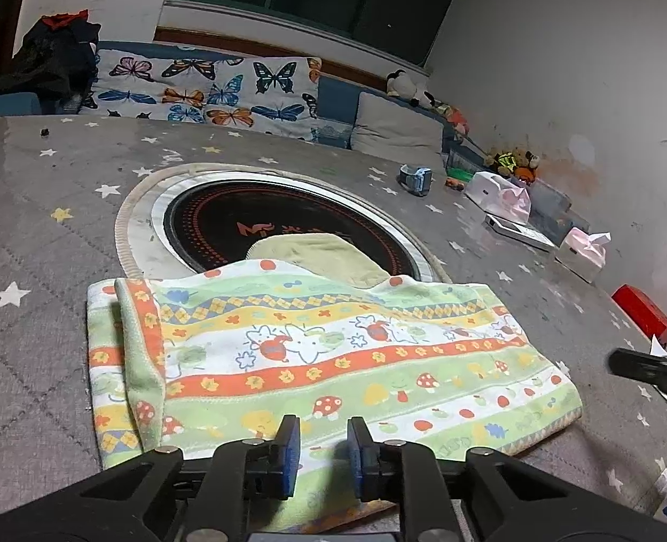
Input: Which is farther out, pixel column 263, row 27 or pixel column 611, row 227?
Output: Pixel column 263, row 27 is the farther one.
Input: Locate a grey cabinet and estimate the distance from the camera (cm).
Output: The camera can't see the grey cabinet from here.
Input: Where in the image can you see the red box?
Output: column 642, row 316
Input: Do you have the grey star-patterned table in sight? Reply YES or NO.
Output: YES
